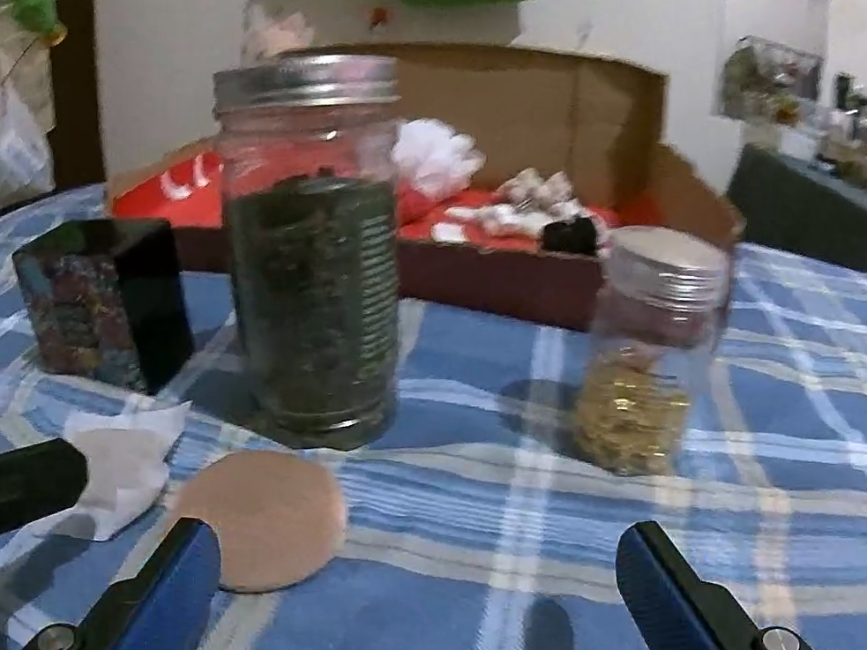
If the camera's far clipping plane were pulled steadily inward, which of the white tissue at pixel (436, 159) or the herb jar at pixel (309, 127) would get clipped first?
the white tissue
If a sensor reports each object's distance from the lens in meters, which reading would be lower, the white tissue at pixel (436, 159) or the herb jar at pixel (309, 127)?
the herb jar
